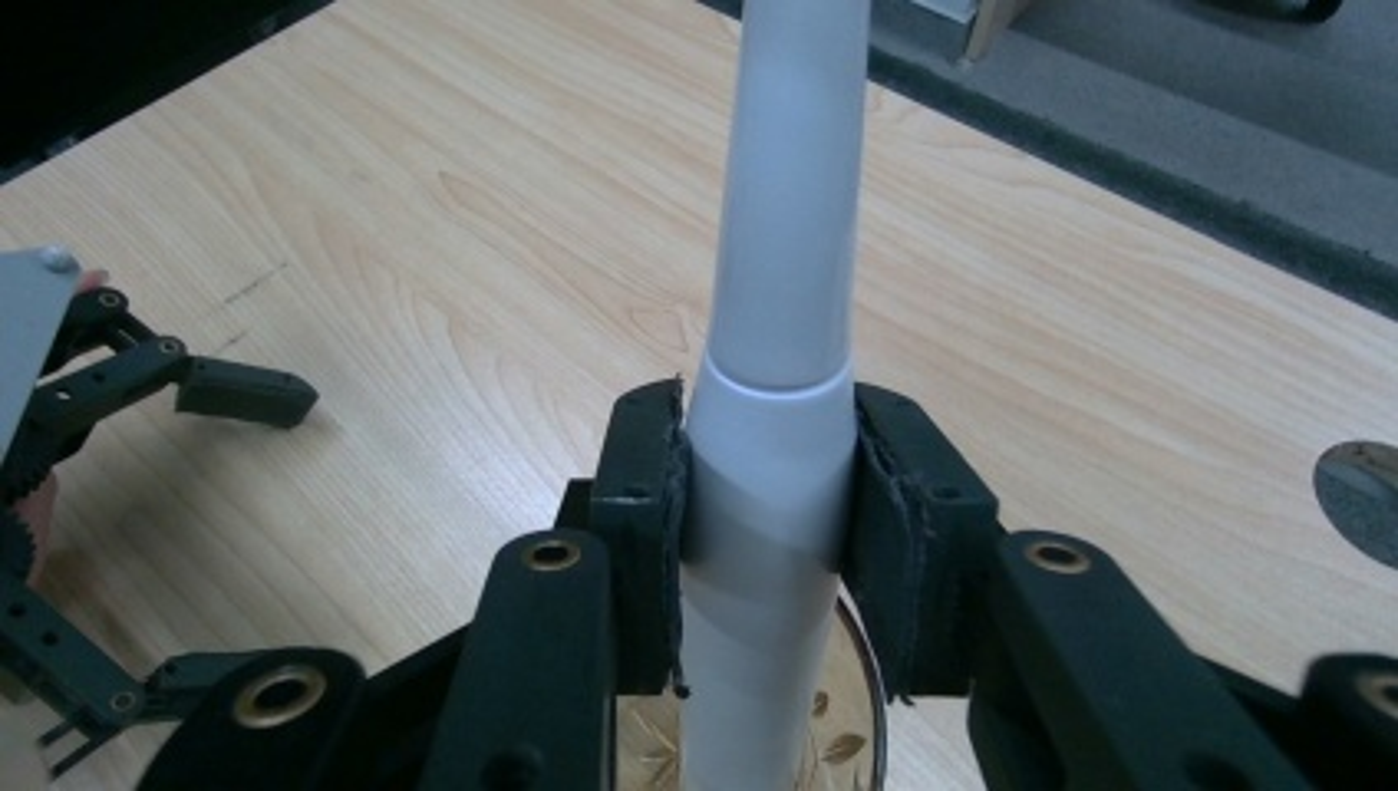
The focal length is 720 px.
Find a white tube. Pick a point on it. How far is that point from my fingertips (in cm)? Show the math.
Where the fingertips would meet: at (754, 436), depth ≈ 11.2 cm
White tube: at (769, 426), depth ≈ 8.4 cm
Forward = object depth − fingertip depth = 8.4 − 11.2 = -2.8 cm
Right of the fingertips ≈ 0.0 cm
Down from the fingertips ≈ -0.3 cm
Total distance = √(forward² + right² + down²) = √((-2.8)² + 0.0² + (-0.3)²) = 2.8 cm
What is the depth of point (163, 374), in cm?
23.3
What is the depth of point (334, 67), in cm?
38.0
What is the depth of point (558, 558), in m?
0.072
